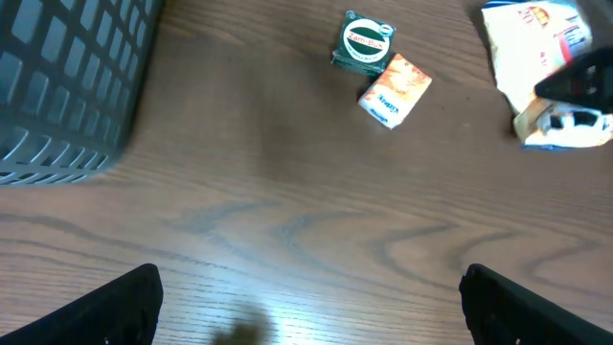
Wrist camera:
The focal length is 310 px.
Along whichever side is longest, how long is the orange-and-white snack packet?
7.6 cm
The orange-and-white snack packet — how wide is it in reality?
5.1 cm
